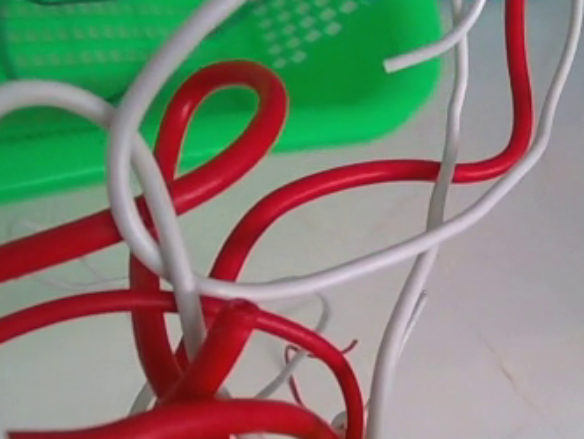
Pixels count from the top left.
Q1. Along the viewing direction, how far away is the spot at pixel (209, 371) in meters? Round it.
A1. 0.06 m

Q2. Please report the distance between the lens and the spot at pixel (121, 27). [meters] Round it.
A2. 0.32 m

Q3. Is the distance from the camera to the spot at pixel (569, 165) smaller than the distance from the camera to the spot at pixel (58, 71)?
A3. No

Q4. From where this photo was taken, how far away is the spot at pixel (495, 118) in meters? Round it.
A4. 0.43 m

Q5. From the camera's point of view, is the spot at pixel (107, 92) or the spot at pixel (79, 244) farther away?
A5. The spot at pixel (107, 92)

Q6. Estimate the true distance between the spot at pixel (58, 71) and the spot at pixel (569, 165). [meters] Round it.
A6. 0.33 m

